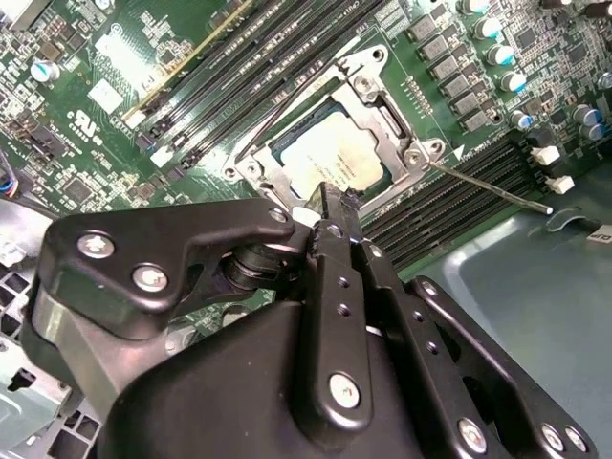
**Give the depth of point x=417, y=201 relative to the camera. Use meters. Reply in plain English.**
In this image, the depth of point x=417, y=201 is roughly 0.208 m.

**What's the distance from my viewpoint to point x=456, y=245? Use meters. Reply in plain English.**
Seen from the camera, point x=456, y=245 lies at a depth of 0.226 m.

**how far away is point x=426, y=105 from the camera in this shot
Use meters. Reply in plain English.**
Point x=426, y=105 sits 0.186 m from the camera.

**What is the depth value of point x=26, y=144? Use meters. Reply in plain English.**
As far as I can tell, point x=26, y=144 is 0.196 m from the camera.

